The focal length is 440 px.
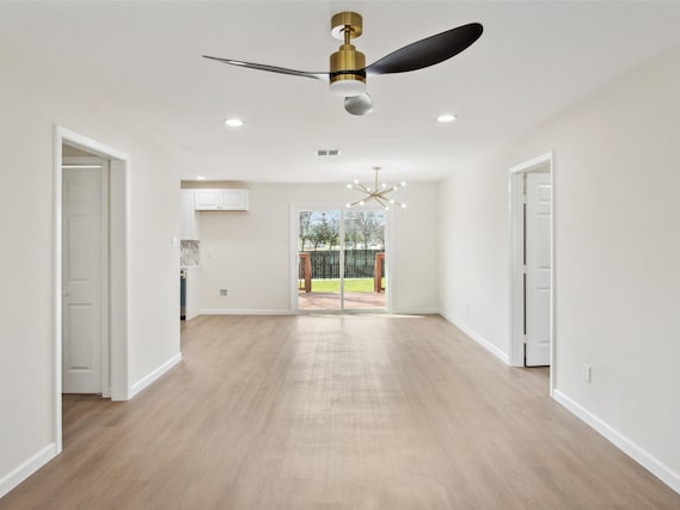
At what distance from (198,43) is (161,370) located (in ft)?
10.8

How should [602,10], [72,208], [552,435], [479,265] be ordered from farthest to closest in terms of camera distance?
1. [479,265]
2. [72,208]
3. [552,435]
4. [602,10]

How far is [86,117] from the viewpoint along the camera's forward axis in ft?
10.5

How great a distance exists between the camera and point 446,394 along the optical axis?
3889mm

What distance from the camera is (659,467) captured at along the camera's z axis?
2.53 m

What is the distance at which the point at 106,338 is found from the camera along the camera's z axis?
385 cm

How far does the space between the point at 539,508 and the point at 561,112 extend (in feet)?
9.58

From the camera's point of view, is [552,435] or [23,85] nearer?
[23,85]

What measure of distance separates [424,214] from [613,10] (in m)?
6.06

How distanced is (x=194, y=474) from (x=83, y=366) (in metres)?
2.03

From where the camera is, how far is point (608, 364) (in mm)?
3026

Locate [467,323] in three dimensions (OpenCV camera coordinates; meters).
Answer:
(1.85, 0.98, 6.39)

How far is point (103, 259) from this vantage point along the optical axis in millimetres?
3836

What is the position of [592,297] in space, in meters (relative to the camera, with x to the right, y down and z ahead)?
(1.84, 0.31, 3.23)

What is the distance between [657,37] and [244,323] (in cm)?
642

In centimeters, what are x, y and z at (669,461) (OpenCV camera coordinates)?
(184, 115, 247)

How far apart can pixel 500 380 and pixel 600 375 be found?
125 centimetres

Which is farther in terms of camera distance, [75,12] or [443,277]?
[443,277]

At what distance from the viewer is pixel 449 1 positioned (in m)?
1.97

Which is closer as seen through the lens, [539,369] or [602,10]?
[602,10]

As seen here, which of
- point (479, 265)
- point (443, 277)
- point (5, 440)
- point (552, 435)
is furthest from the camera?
point (443, 277)

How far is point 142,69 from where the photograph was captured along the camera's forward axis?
8.92 feet

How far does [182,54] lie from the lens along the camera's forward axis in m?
2.49
